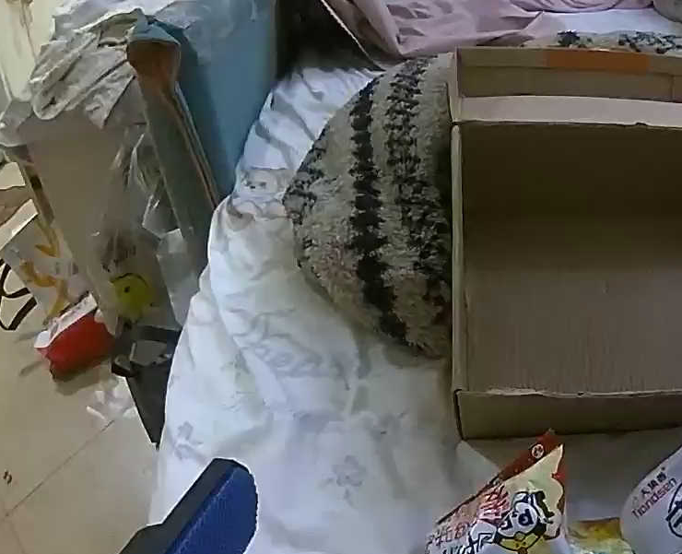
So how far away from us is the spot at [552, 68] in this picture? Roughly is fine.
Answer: 482 mm
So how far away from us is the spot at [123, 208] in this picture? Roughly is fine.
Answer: 778 mm
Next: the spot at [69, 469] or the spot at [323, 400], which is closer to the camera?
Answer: the spot at [323, 400]
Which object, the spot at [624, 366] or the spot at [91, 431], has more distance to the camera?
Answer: the spot at [91, 431]
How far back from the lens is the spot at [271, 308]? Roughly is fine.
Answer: 478 mm
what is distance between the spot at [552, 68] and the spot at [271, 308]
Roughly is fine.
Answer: 335 mm
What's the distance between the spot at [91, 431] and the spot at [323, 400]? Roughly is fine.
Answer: 866 mm
